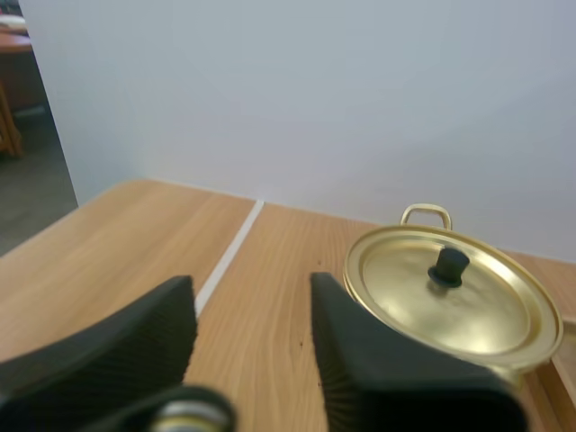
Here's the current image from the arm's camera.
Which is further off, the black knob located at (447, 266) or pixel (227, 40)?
Pixel (227, 40).
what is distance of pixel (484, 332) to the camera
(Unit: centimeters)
25.0 centimeters.
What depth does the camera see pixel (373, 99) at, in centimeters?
42.8 centimeters.
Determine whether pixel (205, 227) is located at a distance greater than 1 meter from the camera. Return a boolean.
False
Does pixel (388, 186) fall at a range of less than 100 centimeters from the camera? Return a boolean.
True
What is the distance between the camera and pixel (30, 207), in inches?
69.8 inches.
